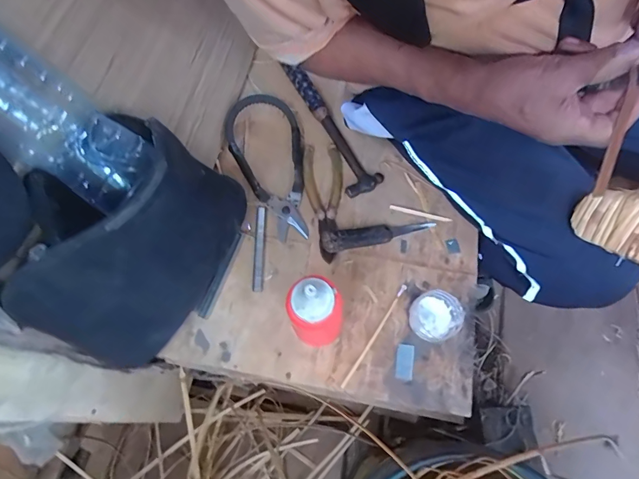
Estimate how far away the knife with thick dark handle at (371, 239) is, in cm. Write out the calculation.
Opposite edges: (320, 238), (435, 225)
True size ~ 14.6 cm
Size in pixels = sqrt((435 - 320)**2 + (238 - 225)**2) = 116 px
Focal length ~ 390 px
Depth = focal length * true size / size in pixels = 390 * 14.6 / 116 = 49.1 cm
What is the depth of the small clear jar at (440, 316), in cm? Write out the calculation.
Opposite edges: (408, 316), (465, 316)
True size ~ 6.6 cm
Size in pixels = 465 - 408 = 57 px
Depth = focal length * true size / size in pixels = 390 * 6.6 / 57 = 45.2 cm
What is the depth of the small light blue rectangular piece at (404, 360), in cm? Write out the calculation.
Opposite edges: (406, 344), (403, 381)
True size ~ 4.3 cm
Size in pixels = sqrt((406 - 403)**2 + (381 - 344)**2) = 37 px
Depth = focal length * true size / size in pixels = 390 * 4.3 / 37 = 45.3 cm
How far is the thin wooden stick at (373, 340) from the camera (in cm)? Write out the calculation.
Opposite edges: (406, 284), (342, 388)
True size ~ 14.5 cm
Size in pixels = sqrt((406 - 342)**2 + (388 - 284)**2) = 122 px
Depth = focal length * true size / size in pixels = 390 * 14.5 / 122 = 46.4 cm
